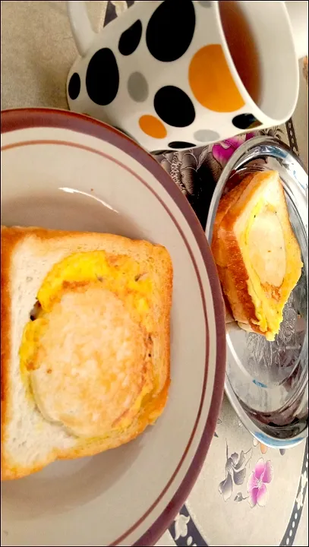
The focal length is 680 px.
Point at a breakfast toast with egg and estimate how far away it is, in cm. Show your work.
Pixel: (256, 251)
Edge pixels: (253, 174), (260, 333)
Size in pixels = √((260 - 253)² + (333 - 174)²) = 159 px
Real size ≈ 9.9 cm
Distance from the camera = focal length · real size / size in pixels = 680 · 9.9 / 159 = 42.3 cm
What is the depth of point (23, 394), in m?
0.297
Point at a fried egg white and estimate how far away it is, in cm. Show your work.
Pixel: (91, 343)
Edge pixels: (83, 436), (99, 251)
Size in pixels = √((99 - 83)² + (436 - 251)²) = 186 px
Real size ≈ 8.5 cm
Distance from the camera = focal length · real size / size in pixels = 680 · 8.5 / 186 = 31.1 cm
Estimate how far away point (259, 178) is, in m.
0.429
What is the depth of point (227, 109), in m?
0.295
